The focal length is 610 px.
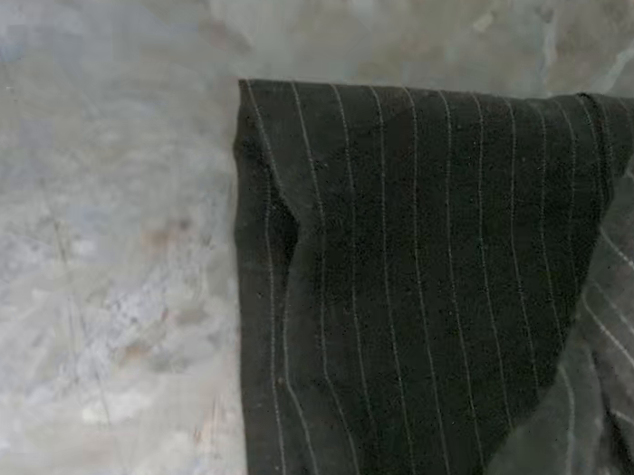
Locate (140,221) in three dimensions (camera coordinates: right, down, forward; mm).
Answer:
(-49, -5, 209)

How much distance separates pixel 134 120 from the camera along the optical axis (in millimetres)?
212

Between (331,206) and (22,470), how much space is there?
0.105 m

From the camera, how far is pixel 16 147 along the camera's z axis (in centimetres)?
20.6

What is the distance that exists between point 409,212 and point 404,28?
70 mm

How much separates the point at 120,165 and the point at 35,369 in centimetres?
5.8

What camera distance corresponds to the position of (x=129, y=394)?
20.4 cm

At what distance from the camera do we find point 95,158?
0.686 feet

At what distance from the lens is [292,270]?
0.203 metres

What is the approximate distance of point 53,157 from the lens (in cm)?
20.8

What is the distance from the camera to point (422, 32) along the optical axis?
0.230 meters

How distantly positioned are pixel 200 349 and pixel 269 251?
0.034 m

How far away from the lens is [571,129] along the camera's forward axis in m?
0.211

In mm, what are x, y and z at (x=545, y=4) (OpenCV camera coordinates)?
(96, -93, 240)

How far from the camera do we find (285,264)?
207 mm

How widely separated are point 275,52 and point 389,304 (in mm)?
90

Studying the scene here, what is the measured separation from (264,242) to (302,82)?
0.050 metres

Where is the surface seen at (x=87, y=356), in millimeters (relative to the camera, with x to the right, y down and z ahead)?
(-61, 31, 203)
